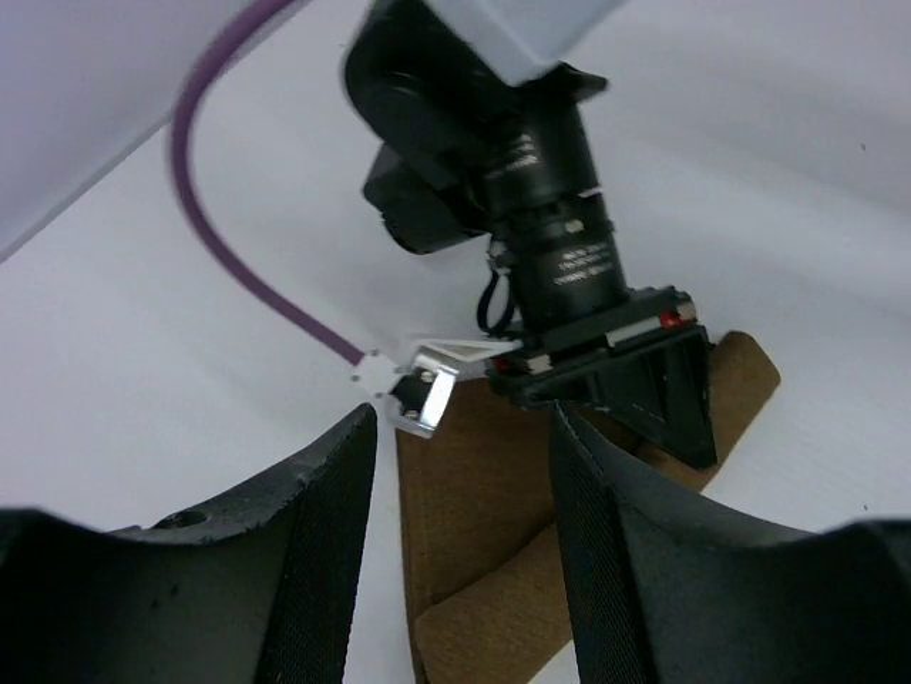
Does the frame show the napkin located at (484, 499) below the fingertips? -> Yes.
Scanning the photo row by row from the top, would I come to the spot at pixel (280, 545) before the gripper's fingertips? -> No.
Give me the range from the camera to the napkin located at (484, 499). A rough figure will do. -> Around 13 in.
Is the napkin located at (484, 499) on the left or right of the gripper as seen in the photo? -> I'm going with right.
